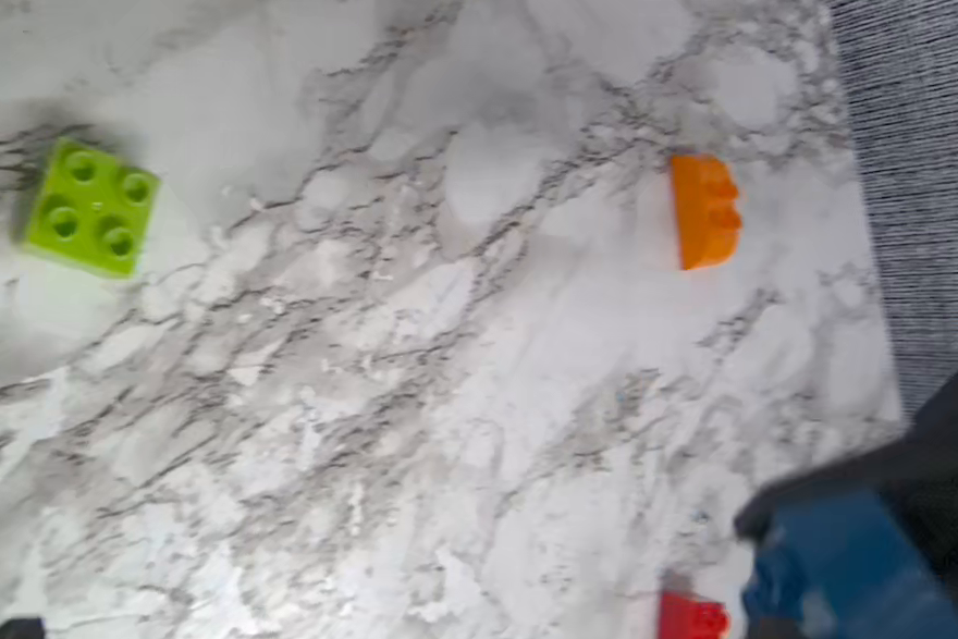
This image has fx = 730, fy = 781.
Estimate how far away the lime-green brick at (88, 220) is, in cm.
19.9
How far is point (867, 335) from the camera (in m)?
0.545
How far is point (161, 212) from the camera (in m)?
0.242
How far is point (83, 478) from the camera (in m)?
0.222
